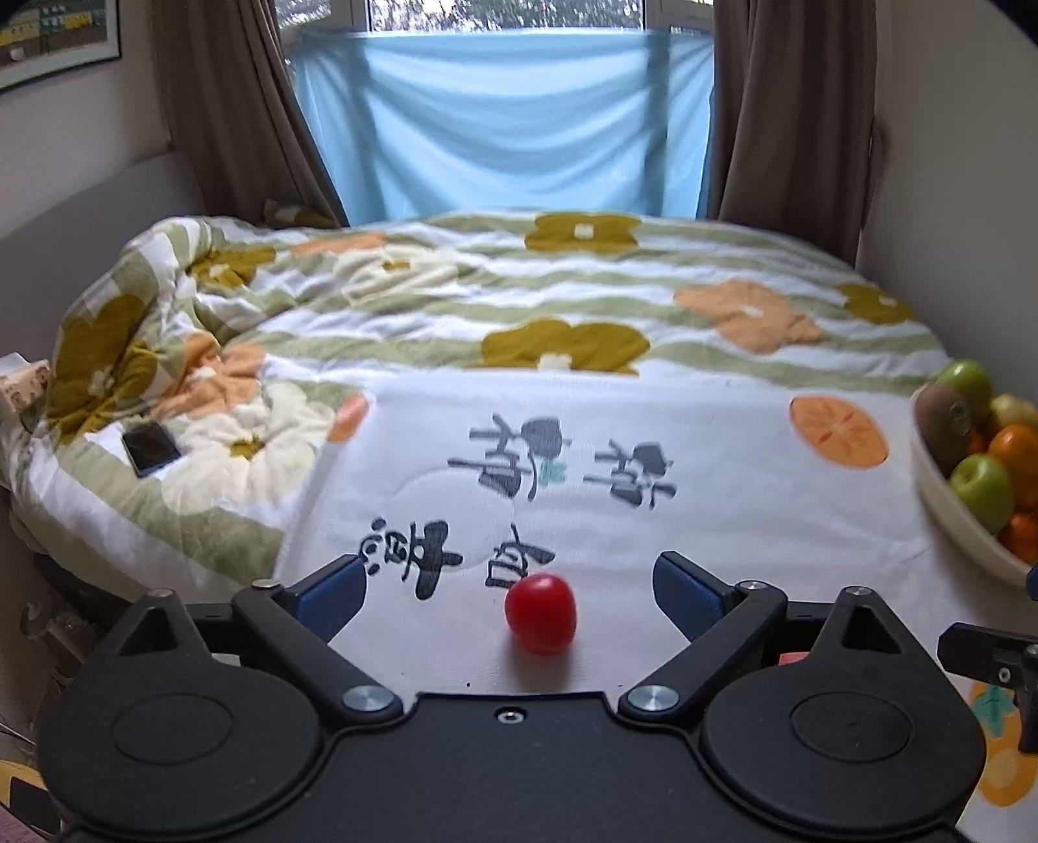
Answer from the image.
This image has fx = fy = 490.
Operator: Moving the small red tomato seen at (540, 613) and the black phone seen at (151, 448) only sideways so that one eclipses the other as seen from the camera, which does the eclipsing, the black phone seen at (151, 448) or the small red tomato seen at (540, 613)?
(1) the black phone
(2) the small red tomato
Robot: 2
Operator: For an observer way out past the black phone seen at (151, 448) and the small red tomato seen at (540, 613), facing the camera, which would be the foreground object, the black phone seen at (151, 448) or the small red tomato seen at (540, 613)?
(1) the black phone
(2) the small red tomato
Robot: 1
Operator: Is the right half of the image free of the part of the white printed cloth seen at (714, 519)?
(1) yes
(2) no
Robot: 2
